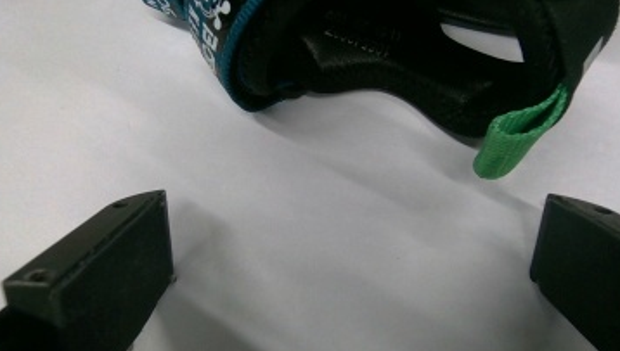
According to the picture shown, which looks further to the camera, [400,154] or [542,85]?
[400,154]

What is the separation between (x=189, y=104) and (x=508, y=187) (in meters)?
0.101

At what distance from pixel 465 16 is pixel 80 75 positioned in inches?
5.31

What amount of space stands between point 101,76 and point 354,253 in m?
0.103

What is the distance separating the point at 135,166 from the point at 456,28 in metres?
0.119

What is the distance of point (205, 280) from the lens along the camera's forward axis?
97 mm

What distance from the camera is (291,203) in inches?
4.17

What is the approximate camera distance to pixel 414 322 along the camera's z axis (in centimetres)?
9.2

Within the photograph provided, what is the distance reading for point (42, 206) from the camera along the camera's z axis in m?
0.106

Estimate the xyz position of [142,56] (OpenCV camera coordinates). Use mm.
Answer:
(-59, -42, 132)

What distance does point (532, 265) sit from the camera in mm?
96

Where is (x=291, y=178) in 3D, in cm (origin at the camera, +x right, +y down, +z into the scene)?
(-0.5, 0.1, 10.9)

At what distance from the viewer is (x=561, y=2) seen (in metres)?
0.070

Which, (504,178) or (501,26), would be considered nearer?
(504,178)

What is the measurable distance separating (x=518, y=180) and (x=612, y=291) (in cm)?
4.8

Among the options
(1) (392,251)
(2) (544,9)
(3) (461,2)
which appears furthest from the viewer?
(3) (461,2)

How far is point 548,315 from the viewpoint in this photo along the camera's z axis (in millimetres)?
92

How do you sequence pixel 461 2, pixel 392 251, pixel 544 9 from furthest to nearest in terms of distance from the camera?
pixel 461 2
pixel 392 251
pixel 544 9

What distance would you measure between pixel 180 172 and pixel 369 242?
0.191 feet

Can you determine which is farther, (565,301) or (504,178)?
(504,178)

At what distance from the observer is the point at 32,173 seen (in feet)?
0.364

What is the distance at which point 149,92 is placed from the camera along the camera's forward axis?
12.5 centimetres

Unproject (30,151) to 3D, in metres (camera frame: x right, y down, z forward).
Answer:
(-0.085, -0.007, 0.115)
